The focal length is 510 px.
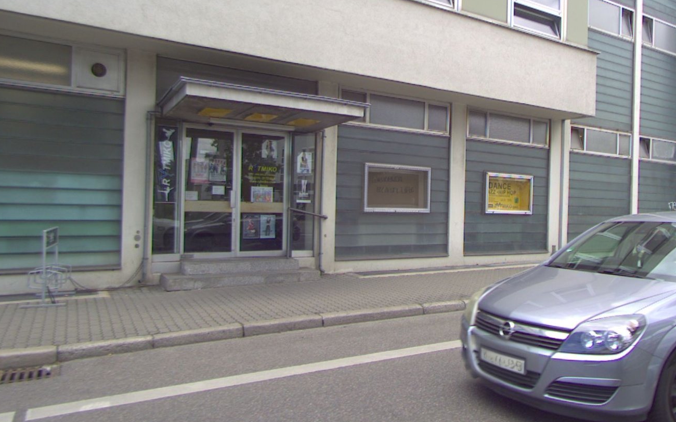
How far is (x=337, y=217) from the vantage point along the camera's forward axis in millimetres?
10387

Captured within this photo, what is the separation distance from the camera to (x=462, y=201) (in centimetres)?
1190

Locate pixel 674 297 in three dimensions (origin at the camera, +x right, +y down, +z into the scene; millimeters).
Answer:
(2387, 591, 3448)

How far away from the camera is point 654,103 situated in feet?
51.0

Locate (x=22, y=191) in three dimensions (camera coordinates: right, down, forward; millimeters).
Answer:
(-4638, -274, 7993)

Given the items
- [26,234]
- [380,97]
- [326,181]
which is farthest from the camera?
[380,97]

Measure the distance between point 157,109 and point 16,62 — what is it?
1.98 metres

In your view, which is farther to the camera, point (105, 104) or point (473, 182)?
point (473, 182)

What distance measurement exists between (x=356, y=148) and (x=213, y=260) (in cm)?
364

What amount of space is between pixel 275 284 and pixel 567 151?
9296 mm

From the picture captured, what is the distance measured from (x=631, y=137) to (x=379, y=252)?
9.44 meters

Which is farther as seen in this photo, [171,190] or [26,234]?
[171,190]

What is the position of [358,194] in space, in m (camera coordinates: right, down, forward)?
(0.44, -0.32, 10.54)

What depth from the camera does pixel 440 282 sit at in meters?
8.99

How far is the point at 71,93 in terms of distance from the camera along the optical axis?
823 cm

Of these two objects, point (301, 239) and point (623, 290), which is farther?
point (301, 239)

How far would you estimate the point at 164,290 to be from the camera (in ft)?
26.8

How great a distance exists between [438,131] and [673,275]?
8.03 metres

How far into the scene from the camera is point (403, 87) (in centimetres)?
1060

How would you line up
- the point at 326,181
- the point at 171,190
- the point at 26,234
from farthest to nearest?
the point at 326,181, the point at 171,190, the point at 26,234

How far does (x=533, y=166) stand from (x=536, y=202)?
94cm

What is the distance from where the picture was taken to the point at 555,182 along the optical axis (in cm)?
1328

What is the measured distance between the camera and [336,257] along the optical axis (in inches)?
405
